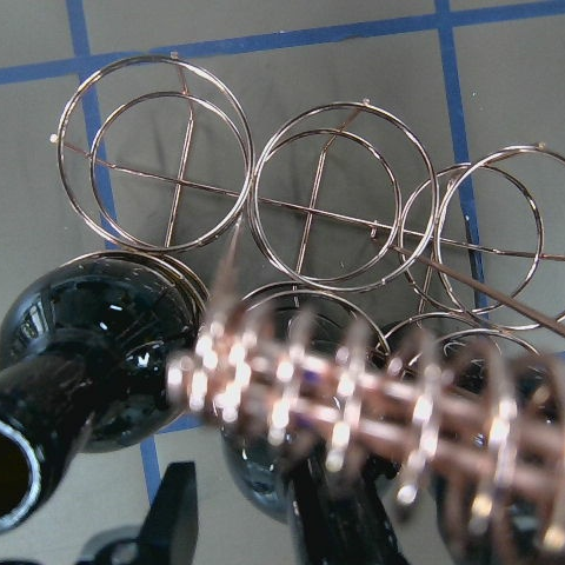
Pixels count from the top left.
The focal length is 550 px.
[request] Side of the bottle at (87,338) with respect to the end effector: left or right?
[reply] left
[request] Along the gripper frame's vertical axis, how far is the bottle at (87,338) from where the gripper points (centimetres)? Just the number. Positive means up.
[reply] 4.1
